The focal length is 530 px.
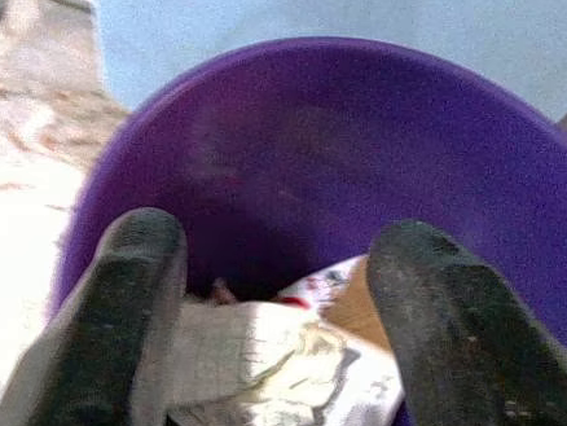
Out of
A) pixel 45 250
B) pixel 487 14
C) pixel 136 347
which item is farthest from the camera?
pixel 45 250

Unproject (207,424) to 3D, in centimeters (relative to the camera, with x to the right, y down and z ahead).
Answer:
(-4.8, 13.2, 33.3)

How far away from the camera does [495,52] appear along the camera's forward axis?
13.91 inches

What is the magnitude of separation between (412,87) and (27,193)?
0.680m

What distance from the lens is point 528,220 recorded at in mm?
313

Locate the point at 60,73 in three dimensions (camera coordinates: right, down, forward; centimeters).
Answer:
(-39.8, -24.9, 90.0)

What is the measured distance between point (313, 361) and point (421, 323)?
0.977 feet

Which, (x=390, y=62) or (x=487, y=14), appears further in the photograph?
(x=487, y=14)

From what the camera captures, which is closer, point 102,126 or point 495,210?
point 495,210

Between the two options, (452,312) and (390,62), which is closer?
(452,312)

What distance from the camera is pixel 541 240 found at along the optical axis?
31.2 cm

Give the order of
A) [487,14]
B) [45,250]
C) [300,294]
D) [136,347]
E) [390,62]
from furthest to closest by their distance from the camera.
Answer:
[45,250]
[300,294]
[487,14]
[390,62]
[136,347]

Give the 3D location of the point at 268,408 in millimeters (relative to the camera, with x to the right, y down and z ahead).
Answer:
(-10, 125, 344)

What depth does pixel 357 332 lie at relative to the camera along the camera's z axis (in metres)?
0.400

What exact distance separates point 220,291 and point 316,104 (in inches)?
6.57

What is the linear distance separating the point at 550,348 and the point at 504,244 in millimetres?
282

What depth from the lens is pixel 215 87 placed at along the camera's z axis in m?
0.240

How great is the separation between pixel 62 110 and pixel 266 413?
0.706 meters

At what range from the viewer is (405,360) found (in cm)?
9.0

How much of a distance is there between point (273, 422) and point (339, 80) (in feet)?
0.707

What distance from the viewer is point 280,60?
248 millimetres

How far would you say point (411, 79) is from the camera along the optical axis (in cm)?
27.5

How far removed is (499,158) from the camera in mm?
303
